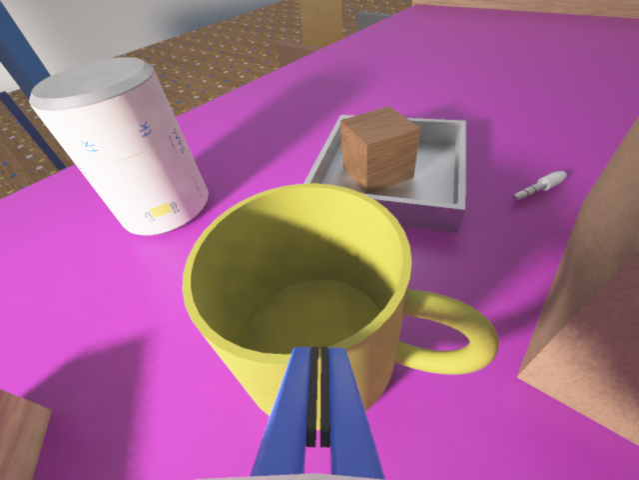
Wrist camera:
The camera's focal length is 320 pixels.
Input: Of the mug at pixel 319,291 and the spot at pixel 213,206, which has the smaller depth? Use a full sentence.
Output: Of the spot at pixel 213,206 and the mug at pixel 319,291, the one nearer the lens is the mug at pixel 319,291.
Input: Estimate how far from the lens the plug at pixel 541,185 is. Use centimetres. Use a full sentence.
Output: From where the picture was taken, the plug at pixel 541,185 is about 24.0 centimetres away.
Input: In this picture, how far from the camera is the spot at pixel 434,191 (centimetres)? Use a full sentence.
Output: The picture puts the spot at pixel 434,191 at a depth of 25.5 centimetres.
